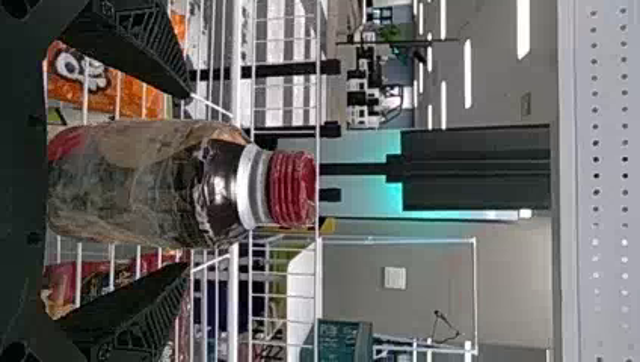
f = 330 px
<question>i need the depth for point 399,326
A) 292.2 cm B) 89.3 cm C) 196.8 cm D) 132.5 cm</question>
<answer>C</answer>
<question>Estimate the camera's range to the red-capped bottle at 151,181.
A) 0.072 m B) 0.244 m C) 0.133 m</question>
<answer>C</answer>
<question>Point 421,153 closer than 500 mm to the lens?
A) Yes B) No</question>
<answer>B</answer>
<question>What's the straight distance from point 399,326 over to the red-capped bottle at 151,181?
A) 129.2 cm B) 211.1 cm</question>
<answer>B</answer>
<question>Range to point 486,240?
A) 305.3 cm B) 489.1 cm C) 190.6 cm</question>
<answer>C</answer>
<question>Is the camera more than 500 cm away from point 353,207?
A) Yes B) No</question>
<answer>B</answer>
